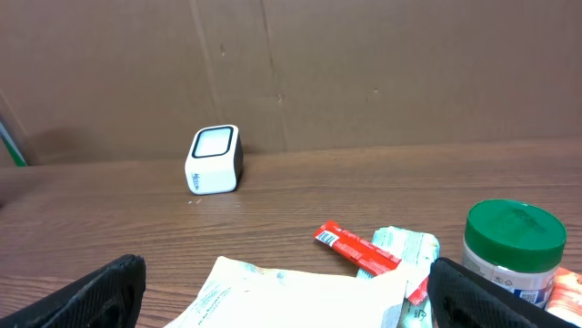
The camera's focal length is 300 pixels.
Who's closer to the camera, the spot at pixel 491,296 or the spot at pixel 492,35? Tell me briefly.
The spot at pixel 491,296, I think.
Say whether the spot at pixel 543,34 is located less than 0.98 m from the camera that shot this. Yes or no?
Yes
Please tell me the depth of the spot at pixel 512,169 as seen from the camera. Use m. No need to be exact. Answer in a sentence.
It's 0.46 m away.
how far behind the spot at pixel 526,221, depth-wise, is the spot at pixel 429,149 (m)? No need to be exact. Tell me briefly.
About 0.34 m further away.
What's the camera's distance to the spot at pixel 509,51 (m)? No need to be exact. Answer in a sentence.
It's roughly 0.49 m from the lens.
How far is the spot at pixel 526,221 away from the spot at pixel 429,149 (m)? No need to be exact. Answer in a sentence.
It comes to 0.36 m.
